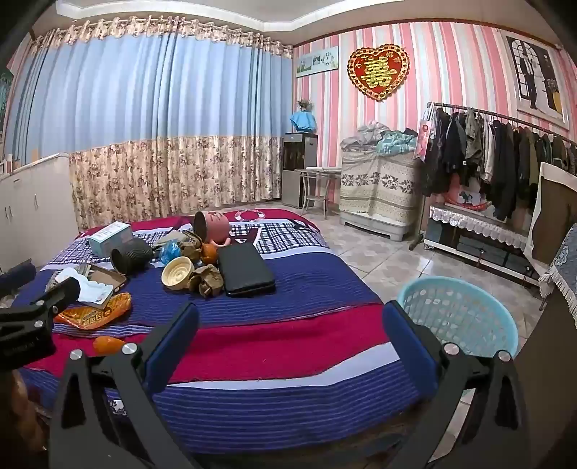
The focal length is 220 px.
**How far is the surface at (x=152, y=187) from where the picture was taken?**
2.08 meters

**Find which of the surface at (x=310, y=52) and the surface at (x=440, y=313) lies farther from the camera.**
the surface at (x=310, y=52)

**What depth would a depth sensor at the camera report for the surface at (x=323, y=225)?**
2.30 meters

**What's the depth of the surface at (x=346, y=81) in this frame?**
2.27 meters

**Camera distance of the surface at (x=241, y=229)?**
0.55 meters

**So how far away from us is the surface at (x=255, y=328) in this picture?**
0.25 meters

